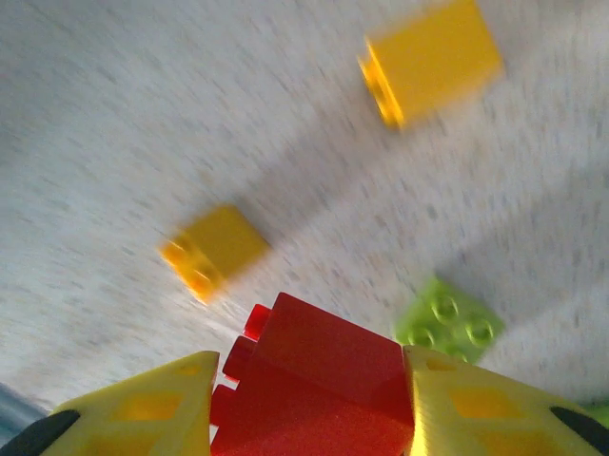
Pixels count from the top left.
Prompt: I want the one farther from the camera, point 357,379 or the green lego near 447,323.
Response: green lego near 447,323

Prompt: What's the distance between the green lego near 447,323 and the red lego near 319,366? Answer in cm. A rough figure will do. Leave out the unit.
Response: 8

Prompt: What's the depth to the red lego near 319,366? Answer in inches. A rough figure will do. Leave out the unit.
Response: 3

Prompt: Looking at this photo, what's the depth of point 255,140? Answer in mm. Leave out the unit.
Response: 179

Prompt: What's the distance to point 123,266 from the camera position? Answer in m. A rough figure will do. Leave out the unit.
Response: 0.20

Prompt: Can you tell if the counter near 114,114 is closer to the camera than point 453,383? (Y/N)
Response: N

